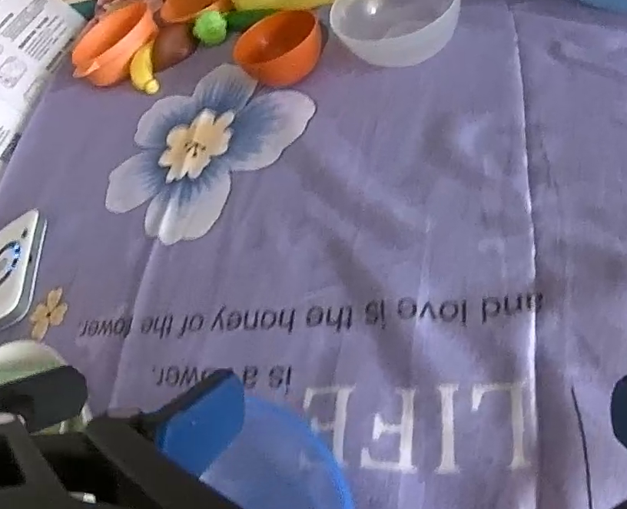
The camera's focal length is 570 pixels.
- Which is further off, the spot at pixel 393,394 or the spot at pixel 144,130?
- the spot at pixel 144,130
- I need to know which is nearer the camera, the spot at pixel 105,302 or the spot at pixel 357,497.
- the spot at pixel 357,497
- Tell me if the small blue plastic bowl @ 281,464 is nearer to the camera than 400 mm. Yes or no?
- yes
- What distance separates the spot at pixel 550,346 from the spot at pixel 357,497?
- 108 mm
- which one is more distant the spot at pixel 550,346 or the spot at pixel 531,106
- the spot at pixel 531,106
